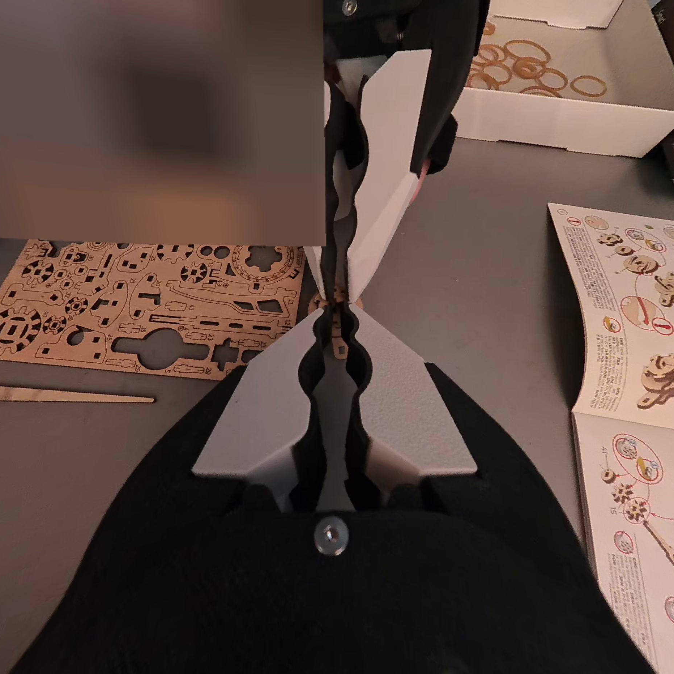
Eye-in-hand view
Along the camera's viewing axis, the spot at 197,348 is 16.6 cm out.
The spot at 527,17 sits 28.7 cm from the camera.
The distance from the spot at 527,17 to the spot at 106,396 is 48.7 cm.
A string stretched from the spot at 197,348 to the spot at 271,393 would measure 10.3 cm.
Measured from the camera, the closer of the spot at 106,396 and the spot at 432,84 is the spot at 432,84.
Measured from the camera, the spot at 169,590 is 4.5 cm away.
